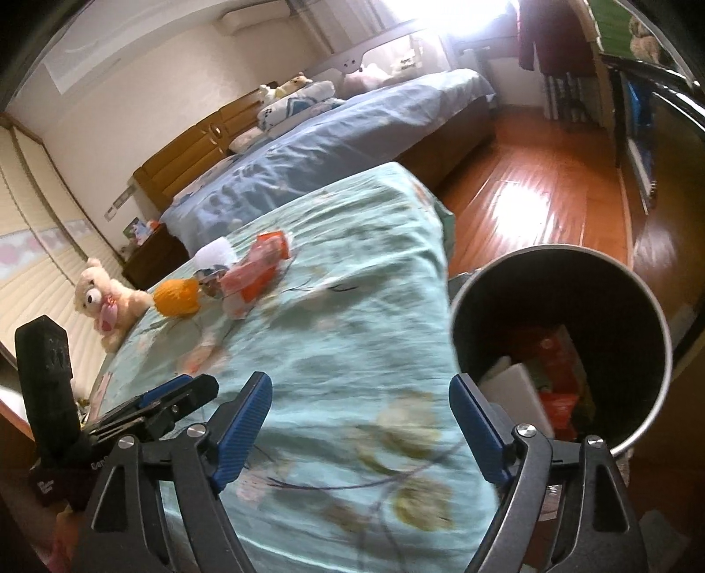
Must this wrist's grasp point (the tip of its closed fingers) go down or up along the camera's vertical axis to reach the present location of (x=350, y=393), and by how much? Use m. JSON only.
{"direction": "down", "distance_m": 0.020}

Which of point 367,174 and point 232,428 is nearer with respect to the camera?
point 232,428

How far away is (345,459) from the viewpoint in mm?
136

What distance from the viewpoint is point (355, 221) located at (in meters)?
0.300

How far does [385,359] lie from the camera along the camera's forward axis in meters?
0.171

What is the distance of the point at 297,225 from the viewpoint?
366 millimetres

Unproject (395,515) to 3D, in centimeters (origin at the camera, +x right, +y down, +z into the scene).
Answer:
(1.9, 10.5, 10.4)

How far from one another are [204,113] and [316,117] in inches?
58.09

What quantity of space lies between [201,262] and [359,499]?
33.8 cm

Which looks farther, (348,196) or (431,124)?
(431,124)

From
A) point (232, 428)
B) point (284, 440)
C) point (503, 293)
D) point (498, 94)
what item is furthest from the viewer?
point (498, 94)

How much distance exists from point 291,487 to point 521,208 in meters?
1.150

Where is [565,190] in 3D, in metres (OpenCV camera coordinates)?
(0.911, -0.494, 0.858)

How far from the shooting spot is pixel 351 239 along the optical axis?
28.2 centimetres

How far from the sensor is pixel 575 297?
0.706 feet

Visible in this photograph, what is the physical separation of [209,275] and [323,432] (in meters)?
0.239

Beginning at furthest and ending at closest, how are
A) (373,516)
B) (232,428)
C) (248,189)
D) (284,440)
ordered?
(248,189)
(284,440)
(373,516)
(232,428)

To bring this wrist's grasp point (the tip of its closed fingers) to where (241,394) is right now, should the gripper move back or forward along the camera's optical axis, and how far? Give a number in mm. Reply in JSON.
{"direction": "back", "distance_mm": 33}

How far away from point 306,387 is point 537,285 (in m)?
0.238

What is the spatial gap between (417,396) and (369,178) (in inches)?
12.67

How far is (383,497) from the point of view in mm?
113

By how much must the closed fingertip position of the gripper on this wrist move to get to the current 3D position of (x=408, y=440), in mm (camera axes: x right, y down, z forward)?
(26, 37, 0)

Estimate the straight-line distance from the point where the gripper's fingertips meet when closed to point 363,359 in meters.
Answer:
0.050

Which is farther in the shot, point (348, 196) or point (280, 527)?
point (348, 196)

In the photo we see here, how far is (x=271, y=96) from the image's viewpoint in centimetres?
143.6

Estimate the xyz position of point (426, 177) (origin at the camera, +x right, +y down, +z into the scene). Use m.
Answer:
(0.291, -0.536, 1.049)

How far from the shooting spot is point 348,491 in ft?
0.400
